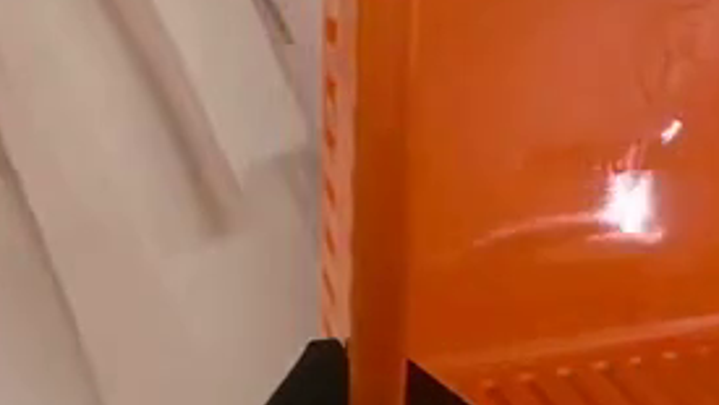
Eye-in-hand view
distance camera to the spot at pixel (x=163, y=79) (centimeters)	40.8
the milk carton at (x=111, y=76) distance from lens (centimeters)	Not visible.
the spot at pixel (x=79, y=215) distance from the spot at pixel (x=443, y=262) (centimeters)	23.6
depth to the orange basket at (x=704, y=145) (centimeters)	22.0
